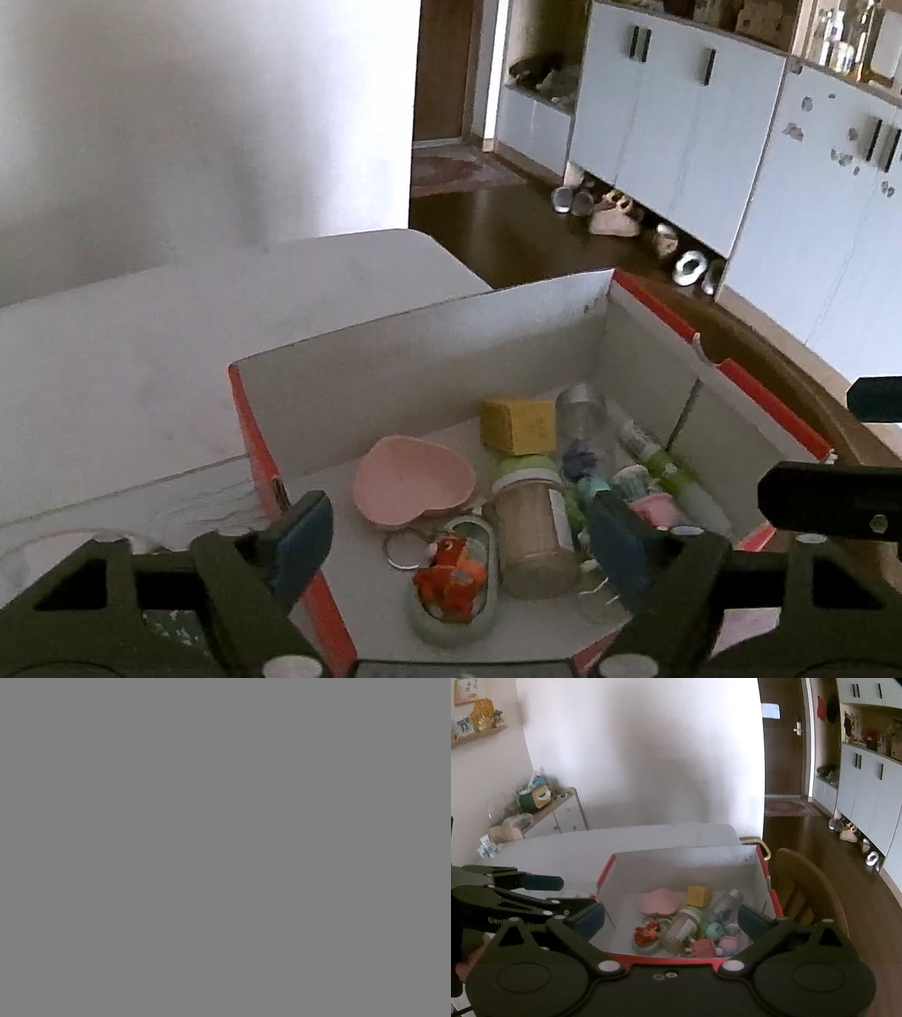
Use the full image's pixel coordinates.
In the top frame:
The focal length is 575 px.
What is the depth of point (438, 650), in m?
0.279
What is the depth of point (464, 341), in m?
0.368
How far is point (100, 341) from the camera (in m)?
0.447
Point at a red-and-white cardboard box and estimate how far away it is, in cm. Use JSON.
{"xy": [468, 328], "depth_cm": 36.4}
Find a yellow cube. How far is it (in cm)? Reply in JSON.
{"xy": [518, 425], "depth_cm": 33.4}
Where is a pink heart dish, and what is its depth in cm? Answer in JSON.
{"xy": [414, 479], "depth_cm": 34.3}
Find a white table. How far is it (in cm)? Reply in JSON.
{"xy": [85, 375], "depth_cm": 41.2}
